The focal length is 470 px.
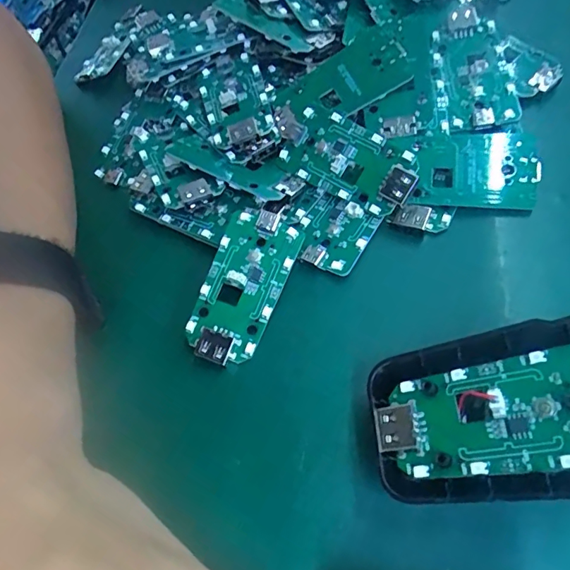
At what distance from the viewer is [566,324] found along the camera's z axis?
0.131 metres

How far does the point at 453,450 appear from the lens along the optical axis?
13.6cm

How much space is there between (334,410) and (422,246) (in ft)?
0.258

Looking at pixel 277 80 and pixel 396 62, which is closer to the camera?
pixel 396 62

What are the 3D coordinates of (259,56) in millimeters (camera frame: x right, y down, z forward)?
(-13, -116, 239)

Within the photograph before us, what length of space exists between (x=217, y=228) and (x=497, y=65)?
5.93 inches

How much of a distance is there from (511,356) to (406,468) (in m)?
0.045

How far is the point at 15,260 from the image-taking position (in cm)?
16.9

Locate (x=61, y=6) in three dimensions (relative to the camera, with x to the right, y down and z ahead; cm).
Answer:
(-16.6, -20.7, 35.3)

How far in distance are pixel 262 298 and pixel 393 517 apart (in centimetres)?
9.0

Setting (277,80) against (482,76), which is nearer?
(482,76)

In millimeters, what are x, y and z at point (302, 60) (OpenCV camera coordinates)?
(9, -112, 236)

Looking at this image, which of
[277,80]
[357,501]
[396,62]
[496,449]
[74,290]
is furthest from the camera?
[277,80]

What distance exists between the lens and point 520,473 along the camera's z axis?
12.6 cm

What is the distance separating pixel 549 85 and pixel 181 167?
0.175m

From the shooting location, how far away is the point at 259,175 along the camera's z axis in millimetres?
216

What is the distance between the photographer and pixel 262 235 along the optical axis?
7.77 inches

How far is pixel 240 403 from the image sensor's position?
0.177 metres

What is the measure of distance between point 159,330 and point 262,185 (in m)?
0.076

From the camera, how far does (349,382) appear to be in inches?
6.90

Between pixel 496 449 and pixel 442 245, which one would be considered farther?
pixel 442 245

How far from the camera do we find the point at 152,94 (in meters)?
0.253

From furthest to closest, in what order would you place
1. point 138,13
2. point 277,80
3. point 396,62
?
point 138,13
point 277,80
point 396,62
